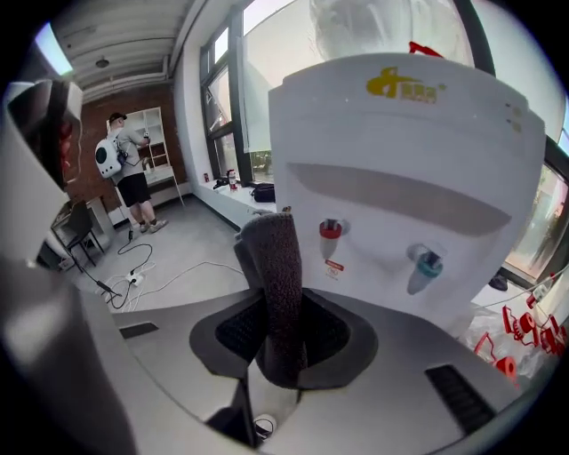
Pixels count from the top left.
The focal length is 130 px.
- sensor-to-point at 180,277 distance: 89.1cm.
- red tap (x, y): 331,239
- viewer distance to the point at 328,104: 9.6cm.
